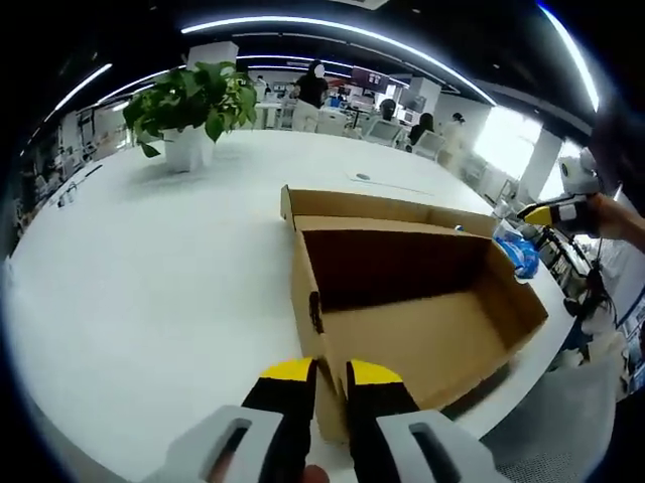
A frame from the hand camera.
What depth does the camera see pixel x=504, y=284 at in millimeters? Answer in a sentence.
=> Judging by eye, pixel x=504, y=284 is 218 millimeters from the camera.
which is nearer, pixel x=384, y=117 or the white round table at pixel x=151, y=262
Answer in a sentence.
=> Between pixel x=384, y=117 and the white round table at pixel x=151, y=262, the lens is nearest to the white round table at pixel x=151, y=262.
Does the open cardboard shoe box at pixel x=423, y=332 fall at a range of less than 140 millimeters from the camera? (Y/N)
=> N
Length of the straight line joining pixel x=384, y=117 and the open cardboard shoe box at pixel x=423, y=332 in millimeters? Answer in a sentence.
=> The straight-line distance between pixel x=384, y=117 and the open cardboard shoe box at pixel x=423, y=332 is 2486 millimeters.
